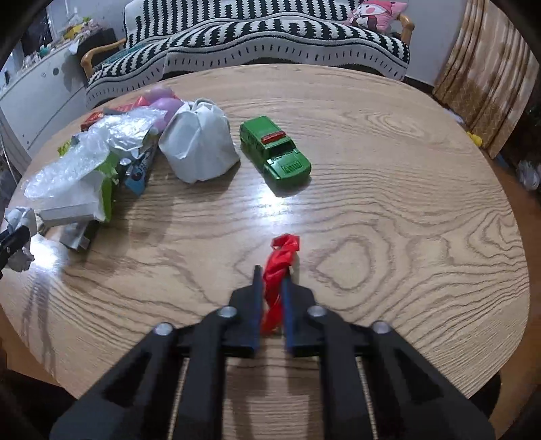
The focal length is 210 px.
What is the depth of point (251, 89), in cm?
25.6
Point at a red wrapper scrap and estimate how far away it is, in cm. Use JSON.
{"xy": [277, 271], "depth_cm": 10.7}
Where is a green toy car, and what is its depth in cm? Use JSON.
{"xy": [274, 152], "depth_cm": 15.8}
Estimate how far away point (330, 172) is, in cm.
17.2
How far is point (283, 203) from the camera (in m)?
0.156
